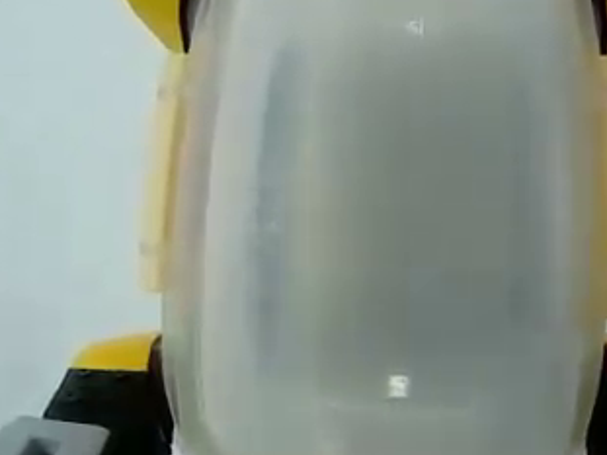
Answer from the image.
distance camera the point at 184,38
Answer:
11.8 cm
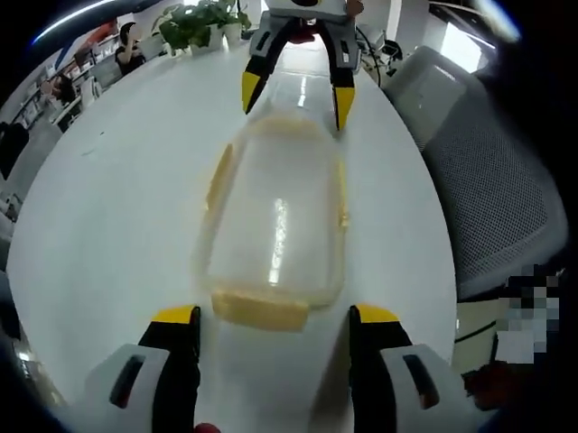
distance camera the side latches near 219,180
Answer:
17.1 cm
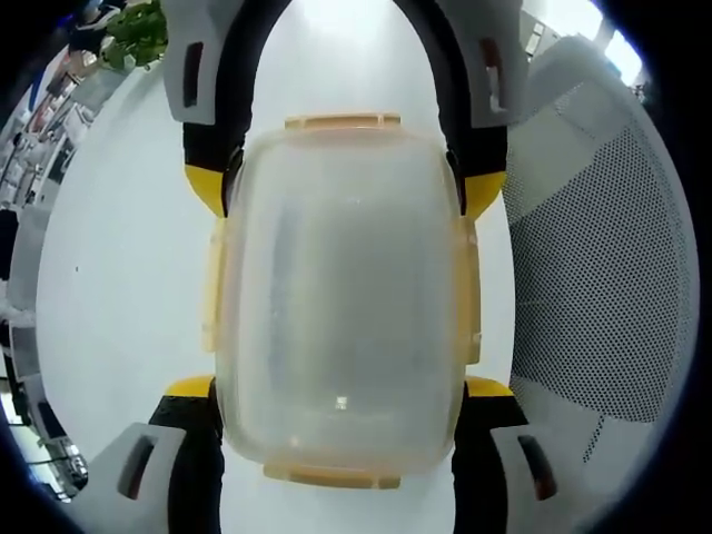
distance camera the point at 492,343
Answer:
14.5 cm
